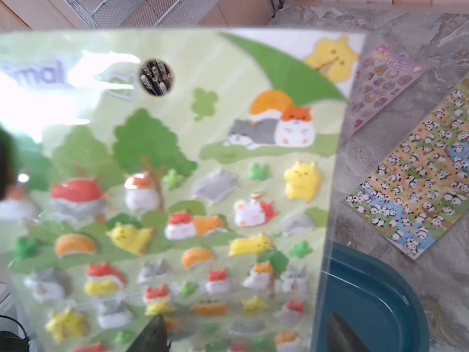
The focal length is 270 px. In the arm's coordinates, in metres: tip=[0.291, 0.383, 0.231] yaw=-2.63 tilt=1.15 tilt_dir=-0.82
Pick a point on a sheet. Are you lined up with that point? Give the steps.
Sheet: at (179, 191)
Going straight down, the gripper lands at: (249, 329)
Error right in the image ~ 0.003 m
Error up in the image ~ 0.024 m
Image right, in the arm's axes = (cos(yaw), sin(yaw)) = (cos(-2.63), sin(-2.63)) = (-0.872, -0.490)
Image up, in the arm's axes = (-sin(yaw), cos(yaw)) = (0.490, -0.872)
Move = error right * image right + error up * image up = 0.003 * (-0.872, -0.490) + 0.024 * (0.490, -0.872) = (0.009, -0.022) m
Target = tip + move = (0.291, 0.383) + (0.009, -0.022) = (0.300, 0.361) m
Distance to move = sqrt(0.009**2 + (-0.022)**2) = 0.024 m
Lined up (within 0.02 m)? 0.024 >= 0.02, so no
